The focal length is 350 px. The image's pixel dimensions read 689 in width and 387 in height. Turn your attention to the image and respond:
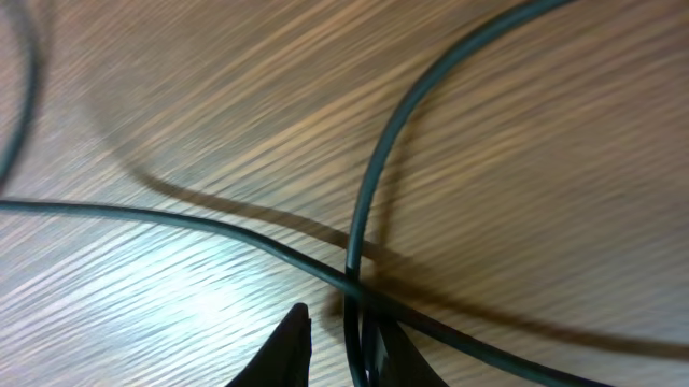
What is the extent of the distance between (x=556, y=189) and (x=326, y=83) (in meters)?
0.067

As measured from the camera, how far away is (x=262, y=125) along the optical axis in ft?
0.355

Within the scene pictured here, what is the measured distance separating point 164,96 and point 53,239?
7.4cm

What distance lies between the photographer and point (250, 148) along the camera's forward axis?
110 mm

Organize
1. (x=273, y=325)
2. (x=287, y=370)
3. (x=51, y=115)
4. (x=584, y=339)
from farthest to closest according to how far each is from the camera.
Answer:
(x=51, y=115), (x=273, y=325), (x=584, y=339), (x=287, y=370)

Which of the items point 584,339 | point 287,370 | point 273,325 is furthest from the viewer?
point 273,325

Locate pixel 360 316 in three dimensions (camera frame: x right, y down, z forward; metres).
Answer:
(0.005, 0.036, 0.100)

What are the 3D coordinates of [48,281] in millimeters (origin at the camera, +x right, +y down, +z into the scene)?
(-114, 35, 135)

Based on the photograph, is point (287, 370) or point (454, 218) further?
point (454, 218)

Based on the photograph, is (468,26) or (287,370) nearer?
(287,370)

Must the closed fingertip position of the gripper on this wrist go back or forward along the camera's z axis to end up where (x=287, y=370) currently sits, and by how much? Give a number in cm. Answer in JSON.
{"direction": "back", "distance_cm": 3.2}

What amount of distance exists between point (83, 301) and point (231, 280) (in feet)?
0.215

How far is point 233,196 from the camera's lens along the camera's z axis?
11.1 centimetres

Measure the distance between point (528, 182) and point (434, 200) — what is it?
0.077 feet

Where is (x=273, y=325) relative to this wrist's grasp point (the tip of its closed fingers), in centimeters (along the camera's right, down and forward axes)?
(-2.1, 0.6, 1.3)

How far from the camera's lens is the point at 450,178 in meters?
0.093

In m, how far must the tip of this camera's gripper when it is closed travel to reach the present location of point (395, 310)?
0.015

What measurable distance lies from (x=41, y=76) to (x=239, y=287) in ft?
0.378

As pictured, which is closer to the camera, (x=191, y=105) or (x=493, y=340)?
(x=493, y=340)

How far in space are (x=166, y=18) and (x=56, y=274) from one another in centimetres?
10.5

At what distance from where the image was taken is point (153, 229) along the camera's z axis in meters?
0.121

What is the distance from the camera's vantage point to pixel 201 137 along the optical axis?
114 millimetres

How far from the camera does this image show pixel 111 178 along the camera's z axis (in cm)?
12.5

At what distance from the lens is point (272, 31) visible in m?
0.107

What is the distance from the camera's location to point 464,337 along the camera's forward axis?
9.1 cm

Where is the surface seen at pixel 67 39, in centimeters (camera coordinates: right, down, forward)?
(-10.3, -5.8, 13.0)

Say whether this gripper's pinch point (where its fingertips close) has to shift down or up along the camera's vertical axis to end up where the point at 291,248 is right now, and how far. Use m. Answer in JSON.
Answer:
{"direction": "up", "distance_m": 0.018}
